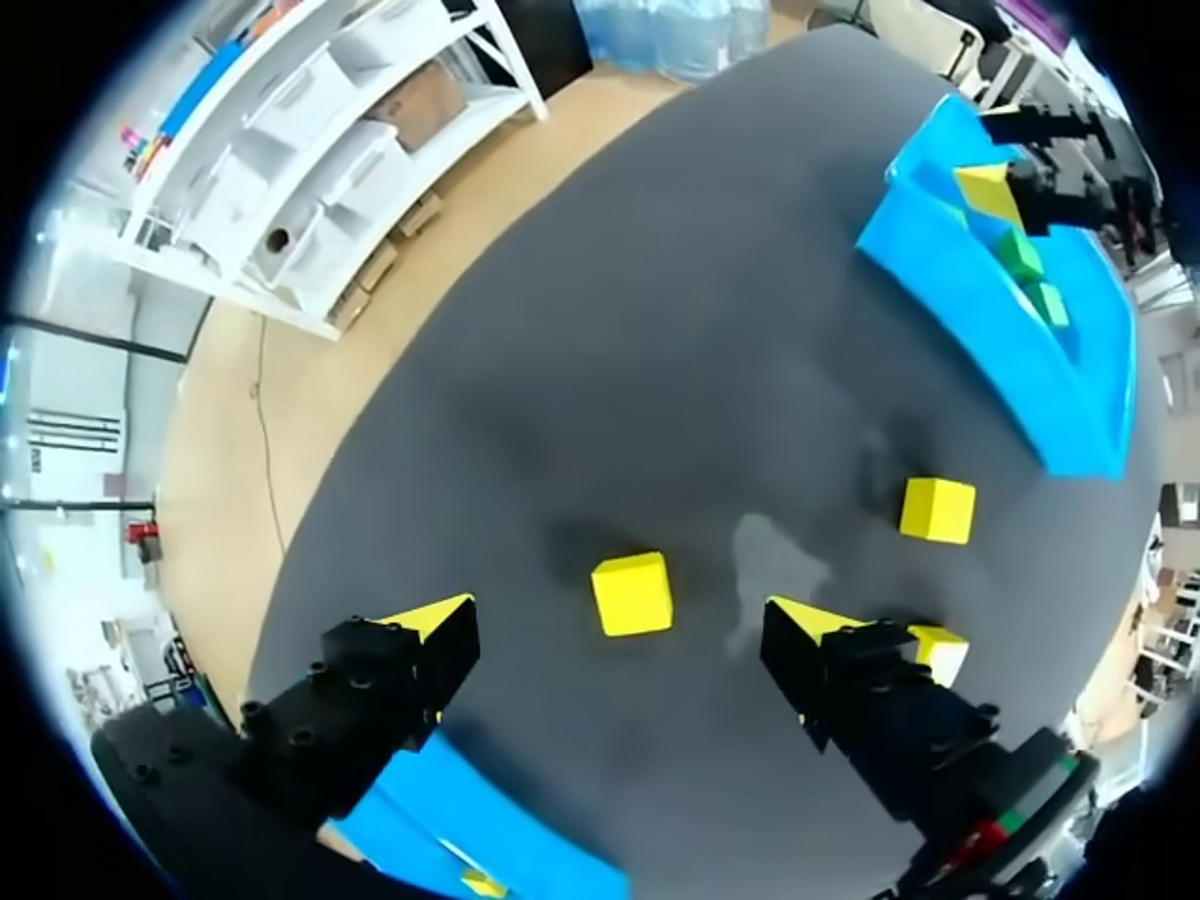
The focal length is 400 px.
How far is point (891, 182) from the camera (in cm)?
11.9
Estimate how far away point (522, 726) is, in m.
0.202
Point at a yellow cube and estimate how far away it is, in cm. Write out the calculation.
Pixel: (630, 585)
Edge pixels: (597, 600), (669, 588)
Span in the image = sqrt((669 - 597)^2 + (600 - 588)^2) = 73 px
Real span ≈ 3.3 cm
Depth = focal length * real span / span in the image = 400 * 3.3 / 73 = 18.1 cm
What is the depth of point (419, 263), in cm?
109.1
